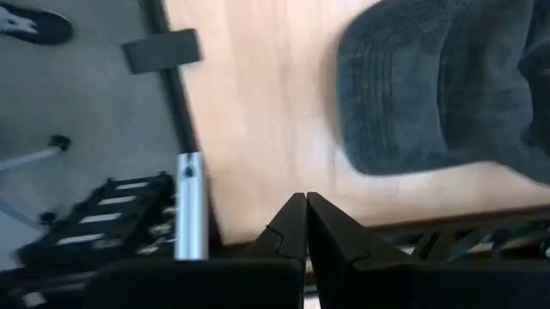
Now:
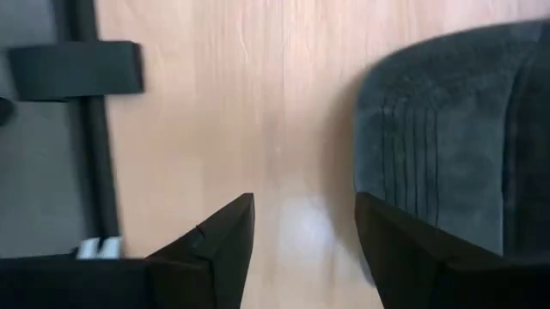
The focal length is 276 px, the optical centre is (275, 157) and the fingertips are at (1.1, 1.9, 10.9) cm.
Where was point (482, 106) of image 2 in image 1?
[425, 45]
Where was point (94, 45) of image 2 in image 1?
[169, 35]
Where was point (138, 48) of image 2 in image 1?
[195, 33]
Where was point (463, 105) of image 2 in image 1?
[412, 45]
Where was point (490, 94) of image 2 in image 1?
[432, 35]
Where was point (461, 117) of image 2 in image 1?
[409, 55]
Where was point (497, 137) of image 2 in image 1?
[434, 67]
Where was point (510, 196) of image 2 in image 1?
[441, 107]
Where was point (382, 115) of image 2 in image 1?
[354, 59]
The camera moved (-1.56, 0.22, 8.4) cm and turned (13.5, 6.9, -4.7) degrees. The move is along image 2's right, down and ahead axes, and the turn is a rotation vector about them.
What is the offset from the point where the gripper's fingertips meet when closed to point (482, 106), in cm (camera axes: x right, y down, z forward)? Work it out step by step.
Same point in image 1: (425, 45)
Lens distortion: small
With the camera's turn undone = (425, 45) rotated by (-13.5, -6.9, 4.7) degrees = (382, 129)
Shift in x = 382 − 482 = -100 px
Pixels from centre = 382 − 275 = 107 px
Depth = (focal length × move right − pixels from centre × move ahead) ÷ shift = (276 × (-1.56) − 107 × 8.4) ÷ (-100) = (-430.56 − 898.8) ÷ (-100) = -1329.36 ÷ (-100) = 13.3 cm
Right of the camera = (x − centre x) × depth ÷ focal length = (482 − 275) × 13.3 ÷ 276 = 10.0 cm
Down from the camera = (y − centre y) × depth ÷ focal length = (106 − 157) × 13.3 ÷ 276 = -2.5 cm
Offset = (right, down, depth) − fingertips = (10.0, -2.5, 13.3) − (1.1, 1.9, 10.9) = (8.9, -4.4, 2.4) cm
Between the fingers? no
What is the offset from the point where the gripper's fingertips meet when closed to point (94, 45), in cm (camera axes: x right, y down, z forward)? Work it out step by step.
Same point in image 1: (169, 35)
Lens distortion: small
With the camera's turn undone = (169, 35) rotated by (-13.5, -6.9, 4.7) degrees = (146, 93)
Shift in x = 146 − 94 = 52 px
Pixels from centre = 146 − 275 = -129 px
Depth = (focal length × move right − pixels from centre × move ahead) ÷ shift = (276 × (-1.56) − (-129) × 8.4) ÷ 52 = (-430.56 − (-1083.6)) ÷ 52 = 653.04 ÷ 52 = 12.6 cm
Right of the camera ≈ -8.4 cm
Down from the camera ≈ -5.2 cm
Offset = (right, down, depth) − fingertips = (-8.4, -5.2, 12.6) − (1.1, 1.9, 10.9) = (-9.5, -7.1, 1.7) cm
Between the fingers? no
